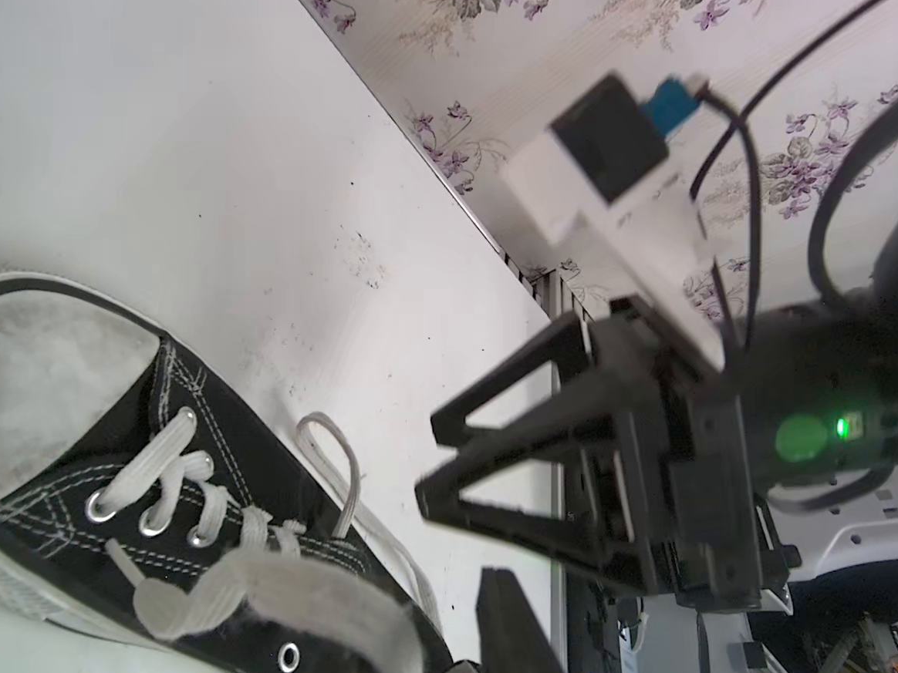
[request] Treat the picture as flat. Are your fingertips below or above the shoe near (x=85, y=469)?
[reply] Below.
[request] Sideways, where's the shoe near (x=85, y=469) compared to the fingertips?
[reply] 10.1 cm left.
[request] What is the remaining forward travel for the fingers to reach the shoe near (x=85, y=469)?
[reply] Roughly 5.0 cm.
